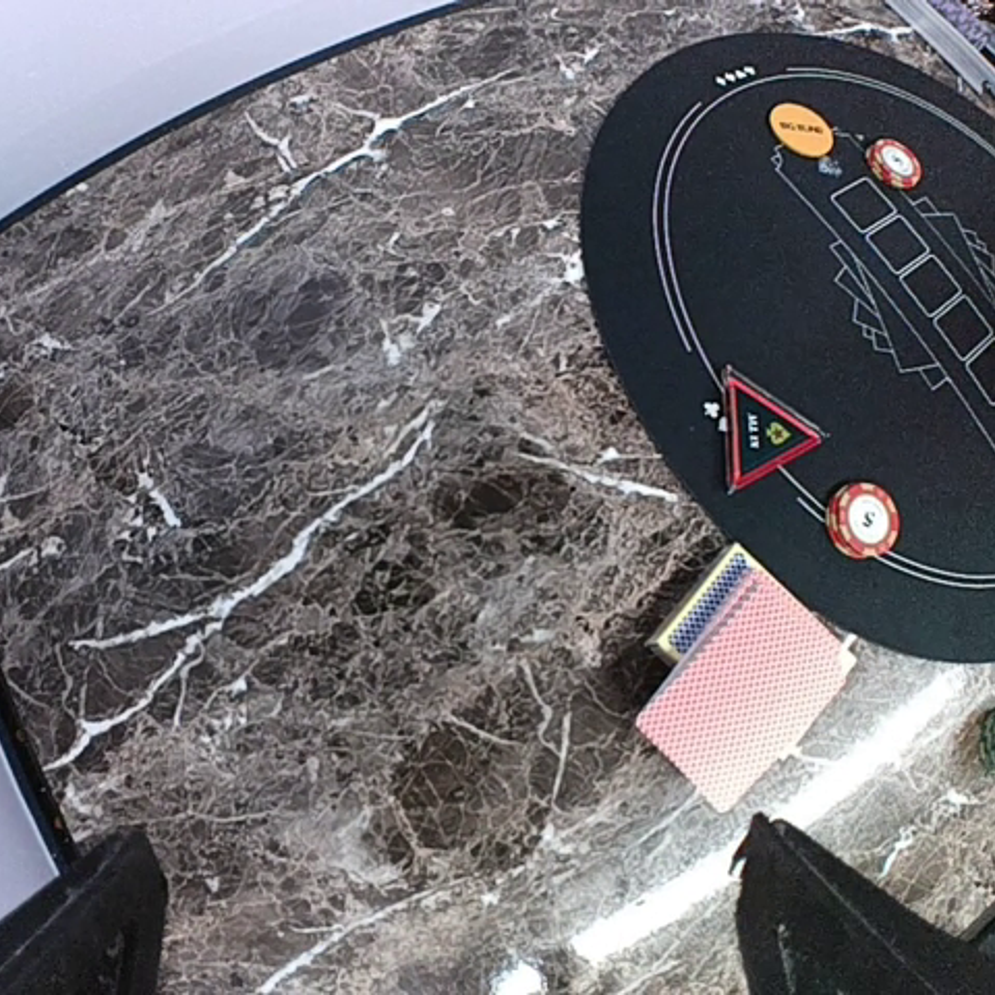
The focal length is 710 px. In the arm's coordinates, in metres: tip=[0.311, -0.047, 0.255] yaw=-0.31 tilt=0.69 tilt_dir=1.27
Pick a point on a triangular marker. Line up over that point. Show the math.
Triangular marker: at (759, 432)
Going straight down, the gripper lands at: (454, 750)
Gap right in the image ≈ 0.168 m
Gap up in the image ≈ 0.156 m
Image right, in the arm's axes = (cos(yaw), sin(yaw)) = (cos(-0.31), sin(-0.31)) = (0.952, -0.305)
Image up, in the arm's axes = (-sin(yaw), cos(yaw)) = (0.305, 0.952)
Move = gap right × image right + gap up × image up = 0.168 × (0.952, -0.305) + 0.156 × (0.305, 0.952) = (0.208, 0.097) m
Target = tip + move = (0.311, -0.047) + (0.208, 0.097) = (0.519, 0.050) m
Distance to move = √(0.208² + 0.097²) = 0.230 m
Lined up before moving (within 0.02 m)? 0.230 ≥ 0.02, so no
